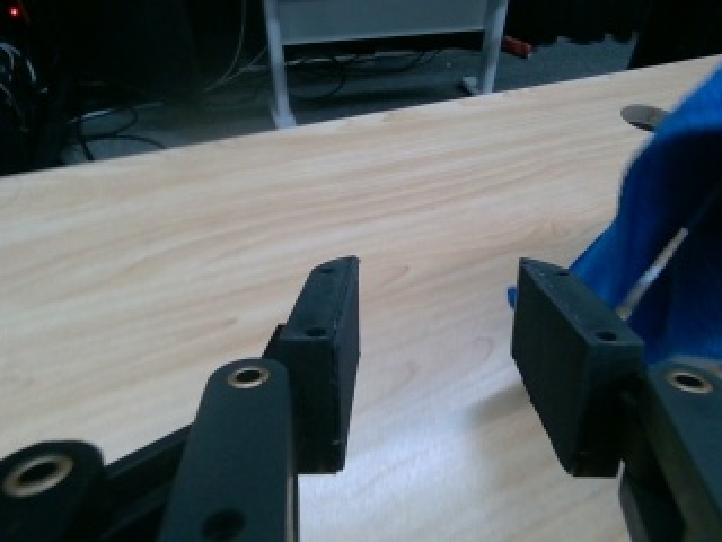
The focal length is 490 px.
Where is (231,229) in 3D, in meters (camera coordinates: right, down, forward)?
(-0.079, -0.026, 0.305)

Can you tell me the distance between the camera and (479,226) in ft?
1.007

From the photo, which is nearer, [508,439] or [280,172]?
[508,439]

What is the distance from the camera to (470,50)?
2.049 metres

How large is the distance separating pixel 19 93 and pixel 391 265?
1.453 metres

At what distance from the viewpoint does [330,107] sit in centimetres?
169.5

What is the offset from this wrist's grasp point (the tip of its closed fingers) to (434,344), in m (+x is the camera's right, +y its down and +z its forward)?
(0.021, 0.029, 0.132)

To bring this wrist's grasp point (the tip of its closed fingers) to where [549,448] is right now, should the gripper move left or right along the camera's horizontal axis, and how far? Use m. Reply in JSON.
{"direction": "right", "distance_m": 0.065}

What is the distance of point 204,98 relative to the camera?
139.2cm

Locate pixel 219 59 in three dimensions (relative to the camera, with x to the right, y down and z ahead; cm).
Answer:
(-50.0, -75.3, 177.6)

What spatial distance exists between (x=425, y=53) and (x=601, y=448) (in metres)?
2.178

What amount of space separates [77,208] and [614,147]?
0.387m

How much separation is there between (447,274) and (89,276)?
0.199 meters

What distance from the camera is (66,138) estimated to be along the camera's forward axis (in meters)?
1.509

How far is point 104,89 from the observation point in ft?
5.837

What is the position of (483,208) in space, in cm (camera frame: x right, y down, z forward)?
(8.2, -4.1, 32.0)

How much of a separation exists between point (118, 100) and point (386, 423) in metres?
1.849

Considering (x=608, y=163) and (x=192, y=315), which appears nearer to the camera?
(x=192, y=315)

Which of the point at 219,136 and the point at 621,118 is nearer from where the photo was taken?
the point at 621,118

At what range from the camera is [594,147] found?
37.4 centimetres

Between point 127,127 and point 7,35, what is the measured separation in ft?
1.182

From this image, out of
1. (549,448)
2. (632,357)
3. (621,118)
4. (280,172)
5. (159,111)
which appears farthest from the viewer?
(159,111)

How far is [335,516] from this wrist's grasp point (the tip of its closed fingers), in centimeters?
11.8

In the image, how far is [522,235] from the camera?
0.988ft

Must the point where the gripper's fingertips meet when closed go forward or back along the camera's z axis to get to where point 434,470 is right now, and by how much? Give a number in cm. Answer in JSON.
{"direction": "forward", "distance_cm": 8.7}

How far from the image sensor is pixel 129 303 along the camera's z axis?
0.264 m

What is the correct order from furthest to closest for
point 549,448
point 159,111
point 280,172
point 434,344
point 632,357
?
1. point 159,111
2. point 280,172
3. point 434,344
4. point 549,448
5. point 632,357
